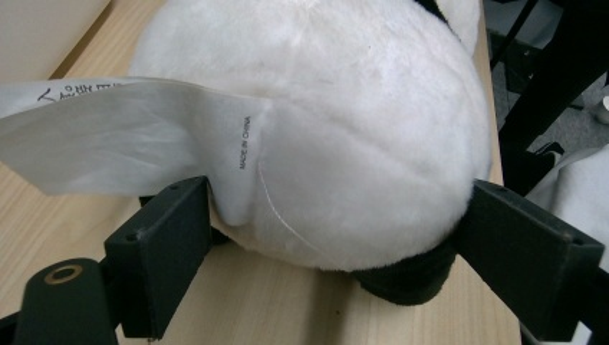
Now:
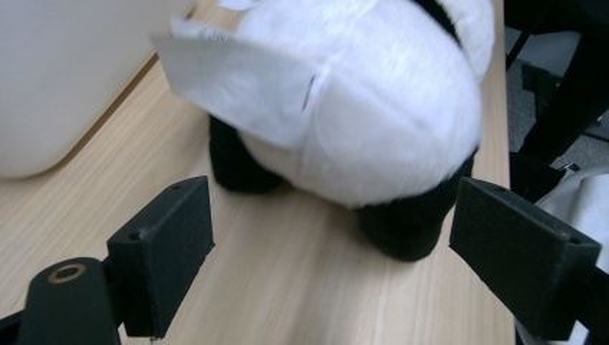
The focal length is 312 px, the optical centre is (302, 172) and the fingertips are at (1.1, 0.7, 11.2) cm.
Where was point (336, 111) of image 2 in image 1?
[293, 167]
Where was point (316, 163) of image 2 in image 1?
[276, 240]
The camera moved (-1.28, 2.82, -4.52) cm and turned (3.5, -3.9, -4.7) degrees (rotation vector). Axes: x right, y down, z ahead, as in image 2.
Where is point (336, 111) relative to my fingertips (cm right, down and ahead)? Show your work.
Same point in image 1: (293, 167)
Lens distortion: small
Without the rotation = (293, 167) rotated by (-3.5, 3.9, 4.7) degrees = (314, 186)
Parallax in y = 186 - 111 = 75 px
Pixels from centre = 186 - 172 = 14 px
Depth = (focal length * move down - pixels from centre * move ahead) / parallax = (312 * 2.82 - 14 * (-4.52)) / 75 = (879.84 - (-63.28)) / 75 = 943.12 / 75 = 12.6 cm
Right of the camera = (x - centre x) * depth / focal length = (336 - 302) * 12.6 / 312 = 1.4 cm
Down from the camera = (y - centre y) * depth / focal length = (111 - 172) * 12.6 / 312 = -2.5 cm
From the fingertips = (right, down, depth) - fingertips = (1.4, -2.5, 12.6) - (1.1, 0.7, 11.2) = (0.3, -3.2, 1.4) cm
Between the fingers? no
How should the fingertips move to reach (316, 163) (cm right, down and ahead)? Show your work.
Same point in image 1: (276, 240)
Lens distortion: small
Without the rotation = (276, 240) rotated by (-3.5, 3.9, 4.7) degrees = (291, 258)
Parallax in y = 258 - 163 = 95 px
Pixels from centre = 258 - 172 = 86 px
Depth = (focal length * move down - pixels from centre * move ahead) / parallax = (312 * 2.82 - 86 * (-4.52)) / 95 = (879.84 - (-388.72)) / 95 = 1268.56 / 95 = 13.4 cm
Right of the camera = (x - centre x) * depth / focal length = (316 - 302) * 13.4 / 312 = 0.6 cm
Down from the camera = (y - centre y) * depth / focal length = (163 - 172) * 13.4 / 312 = -0.4 cm
From the fingertips = (right, down, depth) - fingertips = (0.6, -0.4, 13.4) - (1.1, 0.7, 11.2) = (-0.5, -1.1, 2.2) cm
Between the fingers? no
